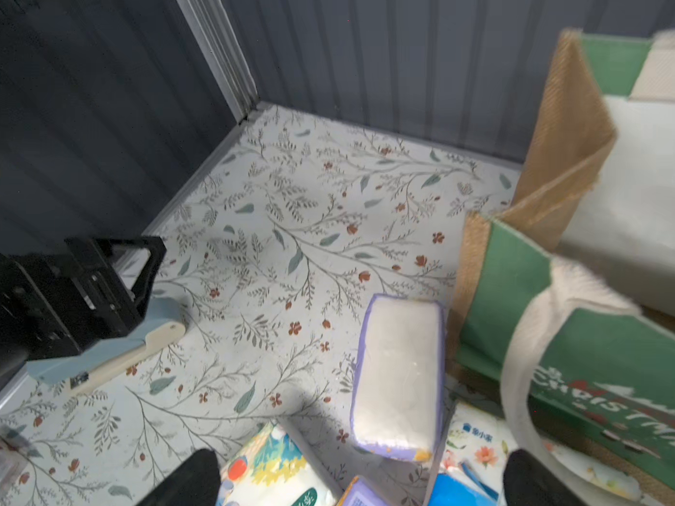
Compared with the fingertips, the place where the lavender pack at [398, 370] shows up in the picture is higher.
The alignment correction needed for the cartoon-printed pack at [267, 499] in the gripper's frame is 3.2 inches to the left and 7.0 inches down.
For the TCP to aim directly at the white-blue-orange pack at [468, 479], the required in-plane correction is 3.0 inches to the right and 5.6 inches down.
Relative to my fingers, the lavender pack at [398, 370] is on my right.
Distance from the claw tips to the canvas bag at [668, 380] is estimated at 5.6 inches.
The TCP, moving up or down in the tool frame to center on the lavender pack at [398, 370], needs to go 2.4 inches down.
